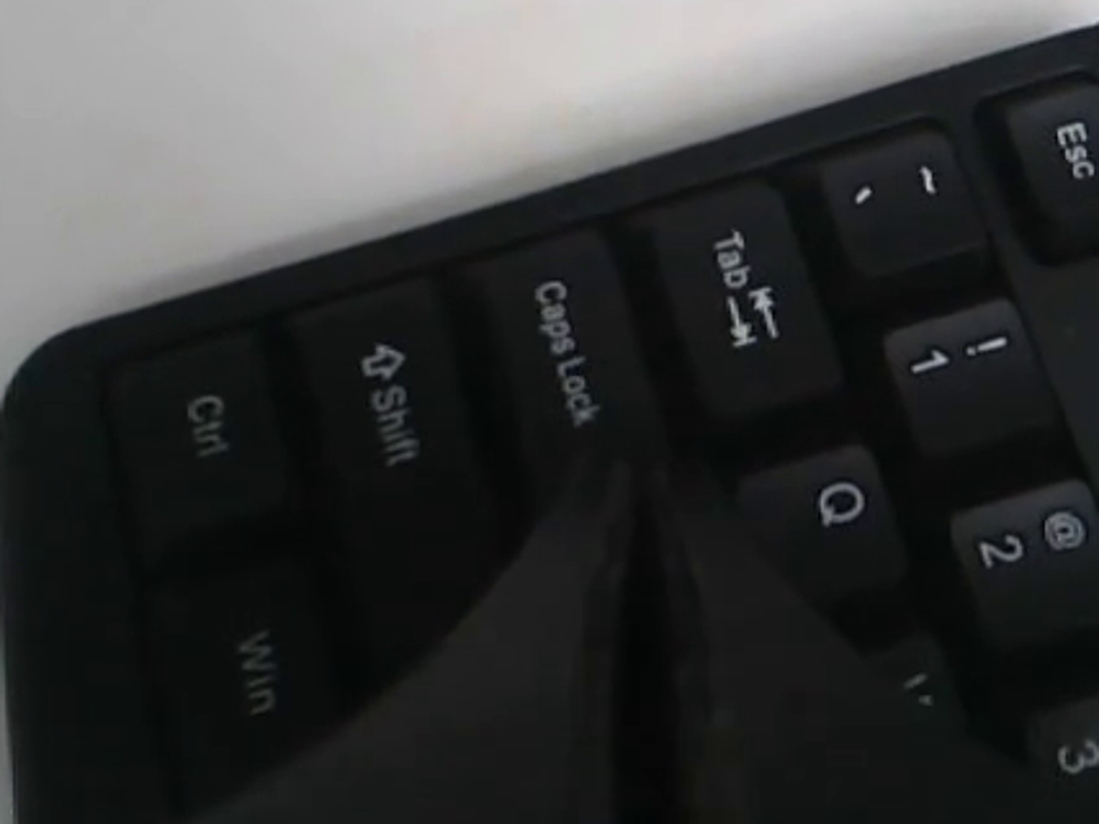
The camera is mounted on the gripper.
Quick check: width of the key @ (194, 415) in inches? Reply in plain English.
For the key @ (194, 415), the width is 0.6 in.

